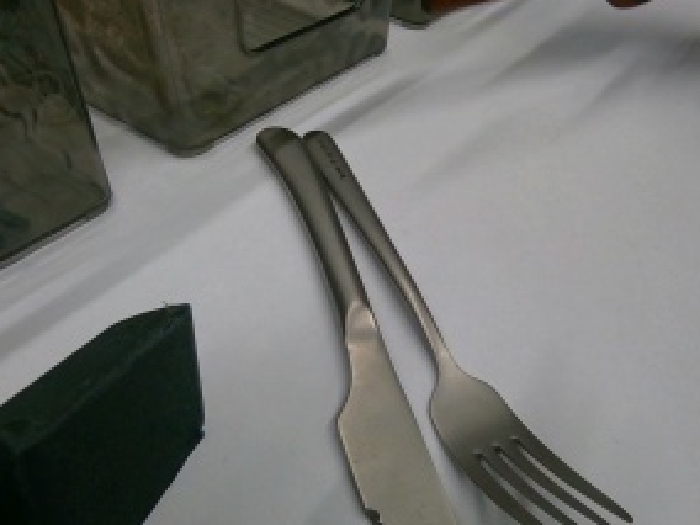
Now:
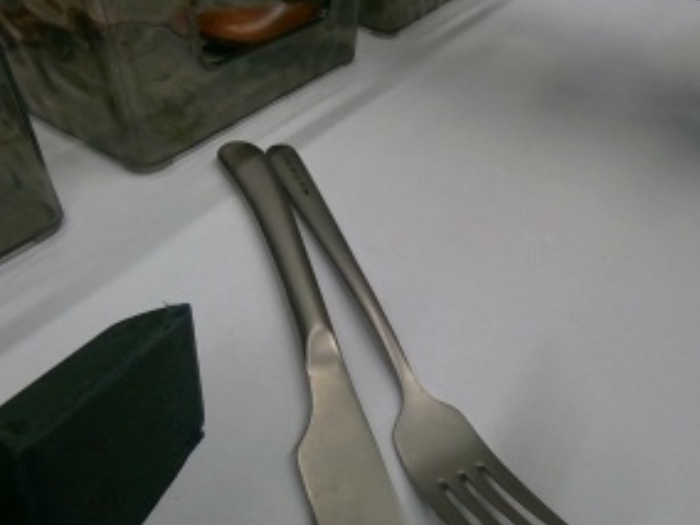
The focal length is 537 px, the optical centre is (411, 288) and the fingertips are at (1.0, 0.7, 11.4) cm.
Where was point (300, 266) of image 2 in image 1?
[338, 246]
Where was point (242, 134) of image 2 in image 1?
[280, 119]
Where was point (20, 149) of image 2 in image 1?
[75, 130]
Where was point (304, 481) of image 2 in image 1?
[344, 448]
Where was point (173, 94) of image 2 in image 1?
[215, 81]
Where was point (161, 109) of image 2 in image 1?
[203, 95]
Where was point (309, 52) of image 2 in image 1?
[343, 42]
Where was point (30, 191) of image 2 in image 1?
[81, 171]
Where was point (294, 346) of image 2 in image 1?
[333, 321]
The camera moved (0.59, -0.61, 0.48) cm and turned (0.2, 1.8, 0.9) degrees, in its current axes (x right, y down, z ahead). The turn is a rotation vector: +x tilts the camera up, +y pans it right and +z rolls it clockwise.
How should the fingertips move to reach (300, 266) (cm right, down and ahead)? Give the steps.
Same point in image 1: (338, 246)
Lens distortion: small
With the camera's turn undone = (338, 246) rotated by (-0.2, -1.8, -0.9) degrees = (320, 249)
Shift in x = 320 - 300 = 20 px
Pixels from centre = 320 - 411 = -91 px
Depth = (focal length · move right - pixels from centre · move ahead) / shift = (537 · 0.59 - (-91) · 0.48) / 20 = (316.83 - (-43.68)) / 20 = 360.51 / 20 = 18.0 cm
Right of the camera = (x - centre x) · depth / focal length = (300 - 411) · 18.0 / 537 = -3.7 cm
Down from the camera = (y - centre y) · depth / focal length = (266 - 288) · 18.0 / 537 = -0.7 cm
Offset = (right, down, depth) - fingertips = (-3.7, -0.7, 18.0) - (1.0, 0.7, 11.4) = (-4.7, -1.4, 6.6) cm
Is that point where the fingertips would close? no
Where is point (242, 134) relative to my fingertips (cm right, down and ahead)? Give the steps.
Same point in image 1: (280, 119)
Lens distortion: small
With the camera's turn undone = (280, 119) rotated by (-0.2, -1.8, -0.9) degrees = (259, 122)
Shift in x = 259 - 242 = 17 px
Pixels from centre = 259 - 411 = -152 px
Depth = (focal length · move right - pixels from centre · move ahead) / shift = (537 · 0.59 - (-152) · 0.48) / 17 = (316.83 - (-72.96)) / 17 = 389.79 / 17 = 22.9 cm
Right of the camera = (x - centre x) · depth / focal length = (242 - 411) · 22.9 / 537 = -7.2 cm
Down from the camera = (y - centre y) · depth / focal length = (134 - 288) · 22.9 / 537 = -6.6 cm
Offset = (right, down, depth) - fingertips = (-7.2, -6.6, 22.9) - (1.0, 0.7, 11.4) = (-8.2, -7.3, 11.5) cm
Is that point where the fingertips would close? no
